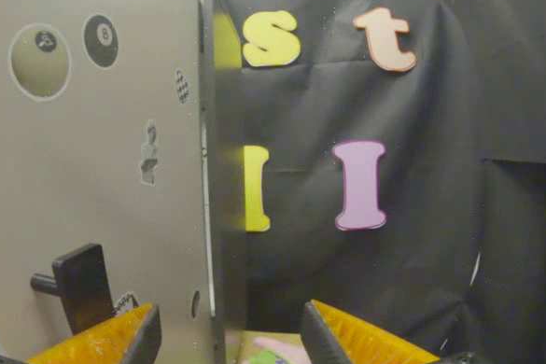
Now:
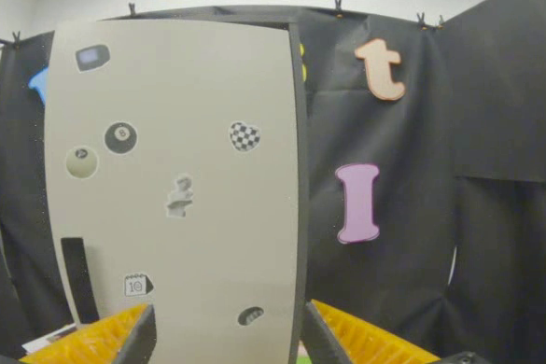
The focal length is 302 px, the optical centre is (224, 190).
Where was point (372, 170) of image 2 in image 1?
[376, 148]
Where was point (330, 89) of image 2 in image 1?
[329, 61]
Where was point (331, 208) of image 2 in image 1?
[330, 190]
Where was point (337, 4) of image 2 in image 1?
out of view
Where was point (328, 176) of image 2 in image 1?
[325, 154]
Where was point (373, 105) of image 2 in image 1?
[379, 78]
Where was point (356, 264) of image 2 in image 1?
[359, 258]
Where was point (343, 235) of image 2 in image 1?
[341, 221]
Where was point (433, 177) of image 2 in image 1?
[452, 159]
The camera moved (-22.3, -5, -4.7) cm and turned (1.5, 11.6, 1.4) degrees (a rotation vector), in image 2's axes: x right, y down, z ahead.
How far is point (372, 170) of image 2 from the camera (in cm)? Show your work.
Same point in image 1: (376, 148)
Lens distortion: too large to triangulate
Depth by eye ≈ 94.5 cm
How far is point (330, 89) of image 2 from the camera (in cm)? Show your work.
Same point in image 1: (329, 61)
Lens distortion: too large to triangulate
Depth by eye ≈ 94.7 cm
